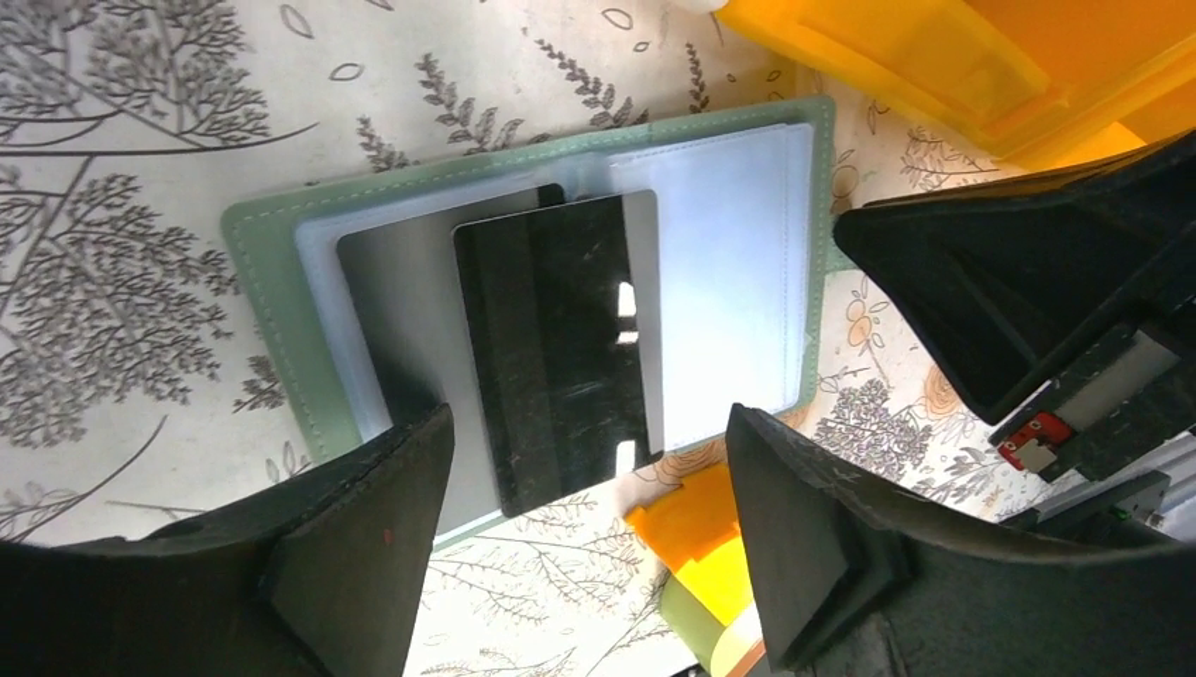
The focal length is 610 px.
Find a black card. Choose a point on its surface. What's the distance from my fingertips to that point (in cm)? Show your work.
Where the fingertips would meet: pixel (592, 421), depth ≈ 14.9 cm
Black card: pixel (542, 260), depth ≈ 15.4 cm
Ahead = object depth - fingertip depth = 15.4 - 14.9 = 0.5 cm
Right of the fingertips ≈ -1.3 cm
Down from the fingertips ≈ -4.0 cm
Distance = √(ahead² + right² + down²) = √(0.5² + (-1.3)² + (-4.0)²) = 4.2 cm
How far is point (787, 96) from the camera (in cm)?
18.4
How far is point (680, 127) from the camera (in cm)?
16.7
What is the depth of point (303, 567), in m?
0.073
